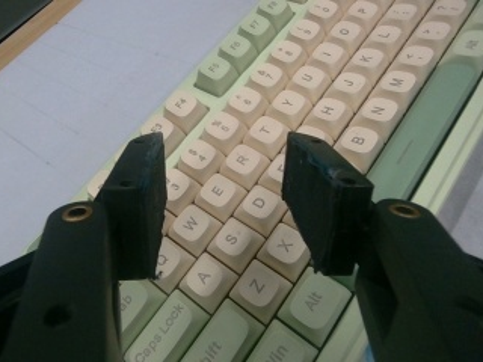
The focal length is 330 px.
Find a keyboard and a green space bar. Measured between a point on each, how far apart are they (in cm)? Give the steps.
Keyboard: at (350, 71), depth ≈ 16.3 cm
Green space bar: at (396, 172), depth ≈ 12.9 cm
Offset in the image plane ≈ 5.2 cm
Depth offset = 16.3 - 12.9 = 3.4 cm
Straight-line distance = sqrt(offset in the image plane^2 + depth offset^2) = sqrt(5.2^2 + 3.4^2) = 6.2 cm
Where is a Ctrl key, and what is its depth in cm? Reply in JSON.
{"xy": [165, 340], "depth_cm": 11.8}
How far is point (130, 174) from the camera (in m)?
0.08
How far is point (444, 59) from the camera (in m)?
0.15
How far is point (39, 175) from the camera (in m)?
0.23
